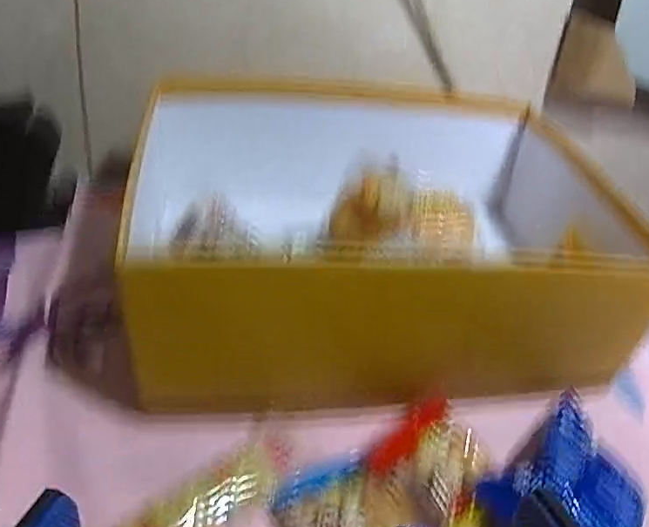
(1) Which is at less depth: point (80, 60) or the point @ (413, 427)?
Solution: The point @ (413, 427)
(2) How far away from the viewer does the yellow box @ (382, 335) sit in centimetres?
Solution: About 26.3cm
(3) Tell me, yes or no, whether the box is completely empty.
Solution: No, it has items inside.
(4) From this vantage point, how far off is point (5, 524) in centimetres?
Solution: About 20.9cm
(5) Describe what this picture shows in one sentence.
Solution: A blurry view of an open yellow box with a white interior holding a few wrapped items, with more shiny, colourful packages in front of it on a pink surface.
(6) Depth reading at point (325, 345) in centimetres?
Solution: About 26.2cm
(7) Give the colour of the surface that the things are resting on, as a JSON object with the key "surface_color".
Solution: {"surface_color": "pink"}
